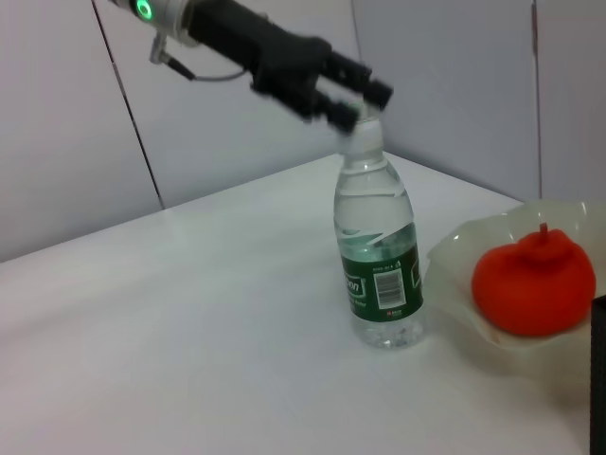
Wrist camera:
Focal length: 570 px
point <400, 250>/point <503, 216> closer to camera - point <400, 250>
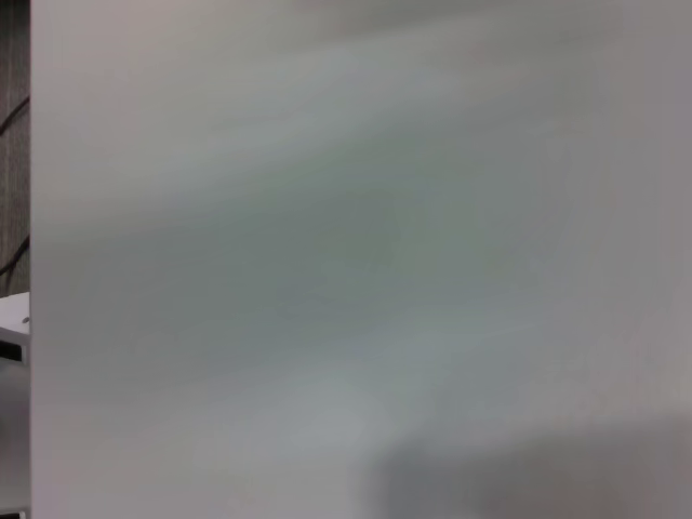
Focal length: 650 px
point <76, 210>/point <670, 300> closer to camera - point <670, 300>
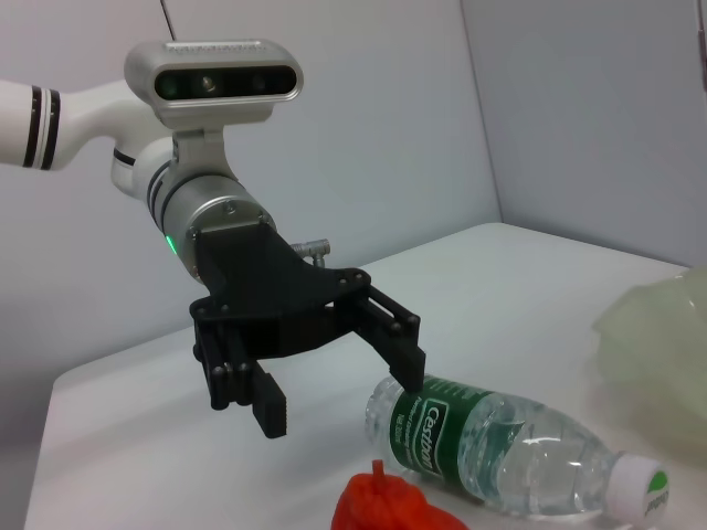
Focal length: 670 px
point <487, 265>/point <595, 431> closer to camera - point <595, 431>
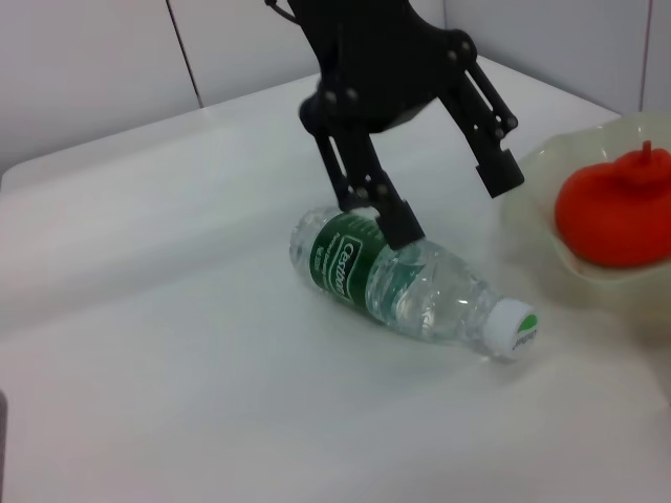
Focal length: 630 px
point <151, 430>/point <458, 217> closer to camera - point <151, 430>
